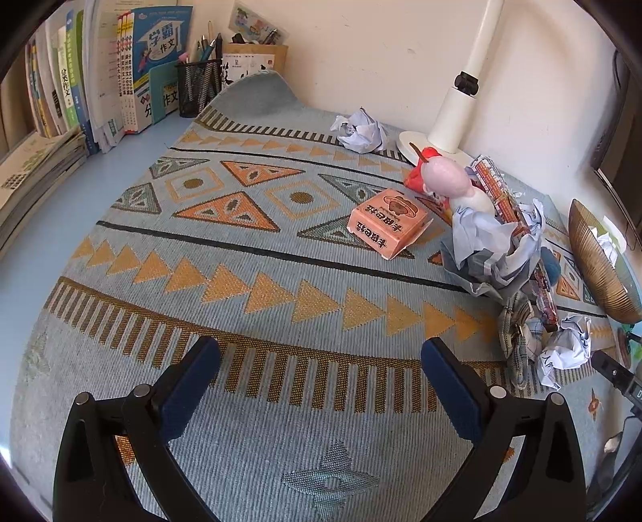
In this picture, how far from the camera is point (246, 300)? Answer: 13.3 centimetres
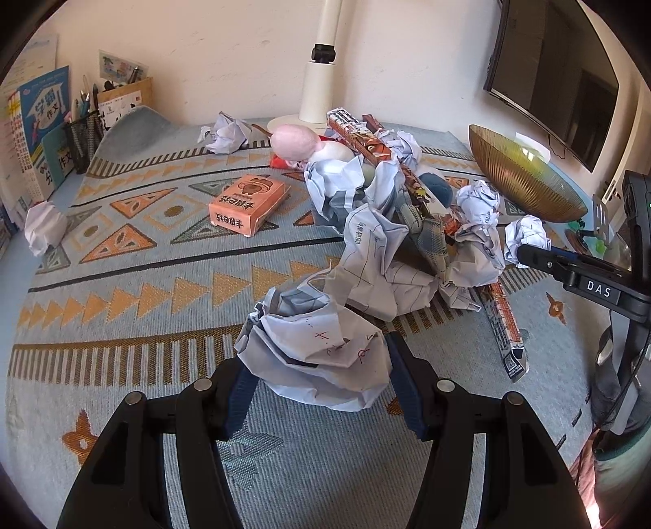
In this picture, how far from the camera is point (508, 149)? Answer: 37.5 centimetres
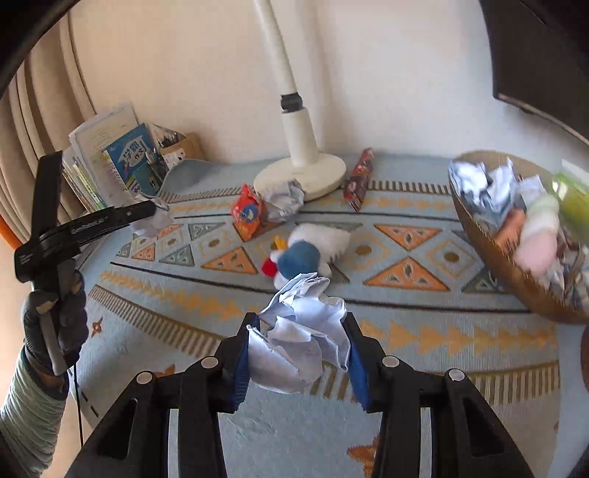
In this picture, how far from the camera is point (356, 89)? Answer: 29.8 centimetres
